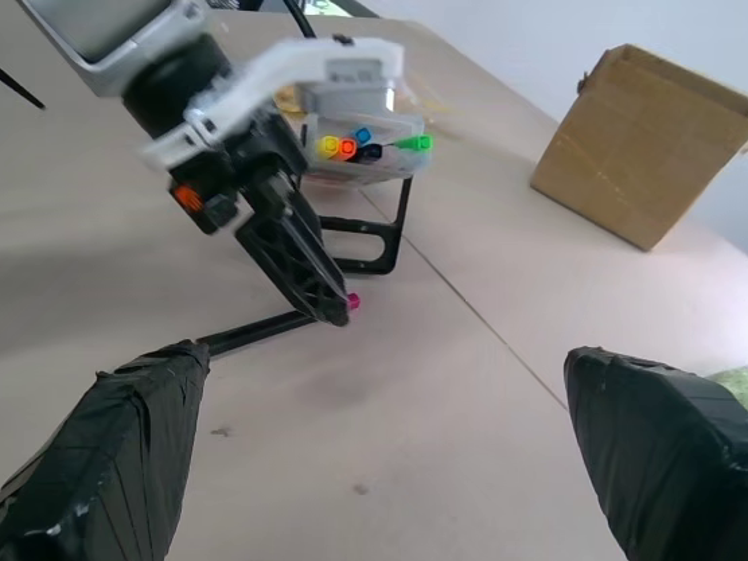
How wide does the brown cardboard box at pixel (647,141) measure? Probably around 12.8 centimetres.
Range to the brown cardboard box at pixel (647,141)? 44.2 centimetres.
